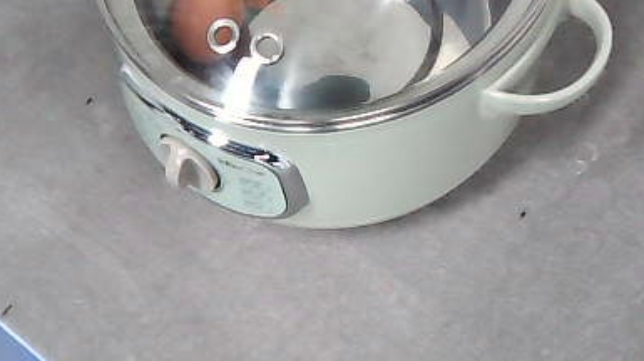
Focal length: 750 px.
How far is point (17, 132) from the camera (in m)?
0.533
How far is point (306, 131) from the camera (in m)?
0.349
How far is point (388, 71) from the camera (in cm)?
46.4
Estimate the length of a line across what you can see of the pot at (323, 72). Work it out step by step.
True span ≈ 23.3 cm
Edge pixels: (119, 53), (609, 53)
Apparent span = 609 − 119 = 490 px
